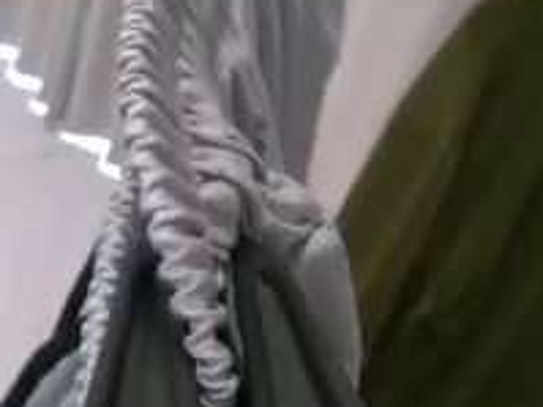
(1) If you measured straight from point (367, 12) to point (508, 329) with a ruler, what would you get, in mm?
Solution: 1052 mm
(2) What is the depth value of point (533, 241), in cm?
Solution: 64.6 cm
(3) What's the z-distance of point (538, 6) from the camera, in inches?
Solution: 21.7 in
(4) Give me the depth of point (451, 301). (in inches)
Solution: 24.5 in
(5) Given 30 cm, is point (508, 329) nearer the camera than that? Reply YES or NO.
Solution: NO
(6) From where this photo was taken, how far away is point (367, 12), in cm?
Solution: 163.5 cm
